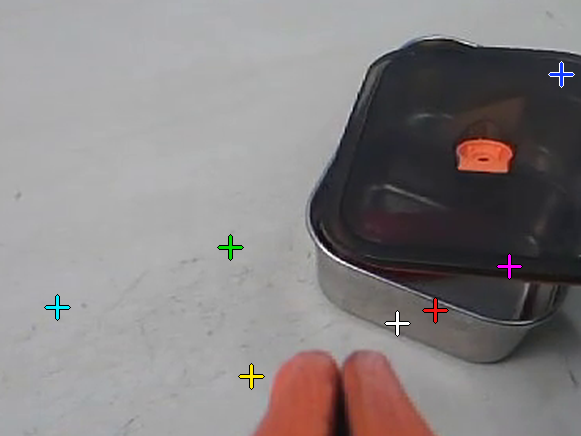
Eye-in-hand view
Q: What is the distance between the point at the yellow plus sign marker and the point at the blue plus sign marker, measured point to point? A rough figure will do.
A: About 25cm.
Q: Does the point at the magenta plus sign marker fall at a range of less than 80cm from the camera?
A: Yes.
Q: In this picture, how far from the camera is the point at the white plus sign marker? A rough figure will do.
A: About 44cm.
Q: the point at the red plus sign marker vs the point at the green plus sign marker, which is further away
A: The point at the green plus sign marker.
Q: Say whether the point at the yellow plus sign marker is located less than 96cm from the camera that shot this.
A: Yes.
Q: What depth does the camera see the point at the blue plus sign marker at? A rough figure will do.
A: About 46cm.
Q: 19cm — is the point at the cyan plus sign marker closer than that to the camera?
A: No.
